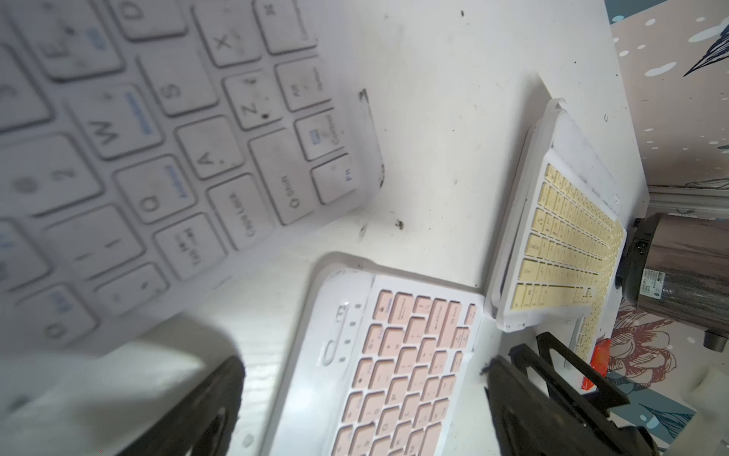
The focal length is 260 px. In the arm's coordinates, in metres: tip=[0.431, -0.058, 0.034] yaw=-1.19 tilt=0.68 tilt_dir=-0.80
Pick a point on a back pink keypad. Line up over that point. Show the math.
Back pink keypad: at (408, 369)
Where the gripper would land: (331, 334)
Error right in the picture: about 0.051 m
Error up in the picture: about -0.043 m
Picture right, in the arm's axes = (cos(yaw), sin(yaw)) = (cos(-1.19), sin(-1.19)) = (0.372, -0.928)
Picture up, in the arm's axes = (-sin(yaw), cos(yaw)) = (0.928, 0.372)
Move = error right * picture right + error up * picture up = 0.051 * (0.372, -0.928) + (-0.043) * (0.928, 0.372) = (-0.021, -0.063) m
Target = tip + move = (0.431, -0.058) + (-0.021, -0.063) = (0.410, -0.121) m
Distance to move = sqrt((-0.021)^2 + (-0.063)^2) = 0.066 m
Lined up already (within 0.02 m)? 0.066 >= 0.02, so no
